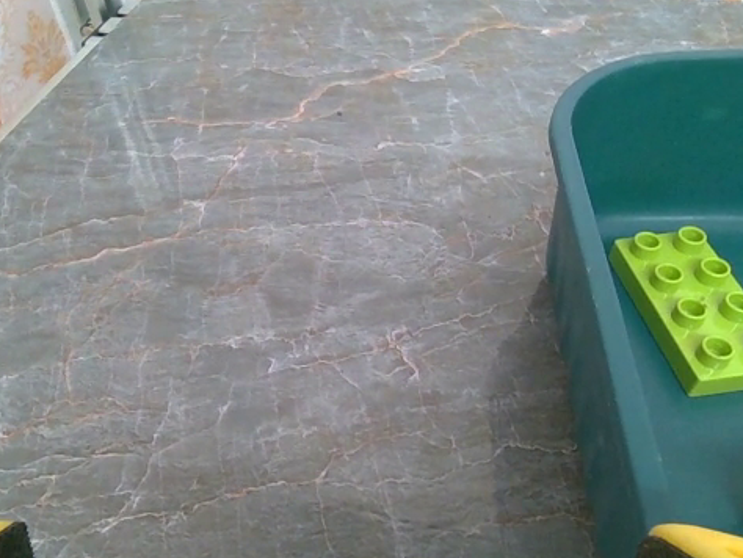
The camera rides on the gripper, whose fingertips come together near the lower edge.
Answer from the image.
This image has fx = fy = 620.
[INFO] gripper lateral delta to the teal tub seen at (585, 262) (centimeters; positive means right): 5.9
